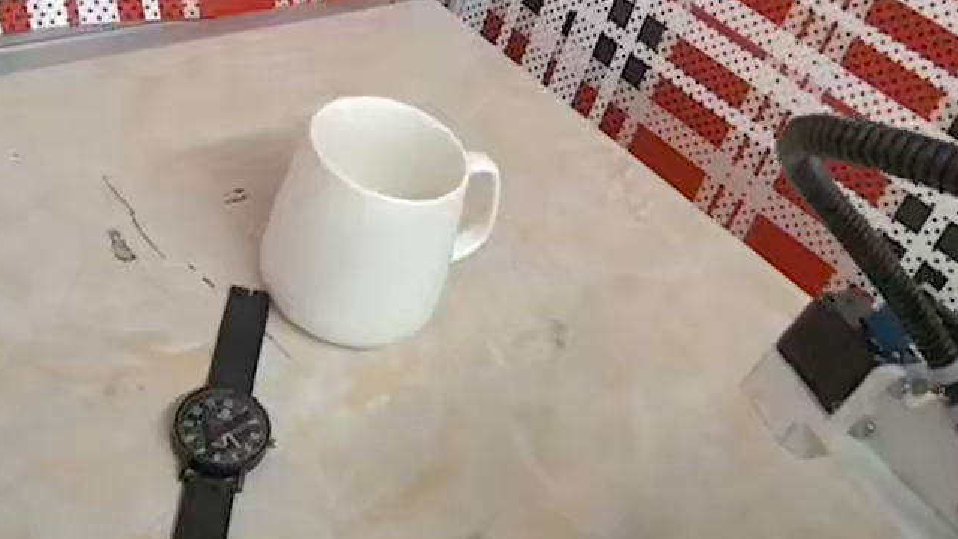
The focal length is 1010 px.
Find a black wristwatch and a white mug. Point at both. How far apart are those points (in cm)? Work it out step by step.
Black wristwatch: at (223, 418), depth: about 42.8 cm
White mug: at (372, 232), depth: about 45.7 cm
Offset in the image plane: about 9.4 cm
Depth offset = 45.7 - 42.8 = 2.9 cm
Distance = sqrt(offset in the image plane^2 + depth offset^2) = sqrt(9.4^2 + 2.9^2) = 9.8 cm
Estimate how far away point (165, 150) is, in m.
0.570
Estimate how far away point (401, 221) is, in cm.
45.7
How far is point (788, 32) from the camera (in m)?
0.712
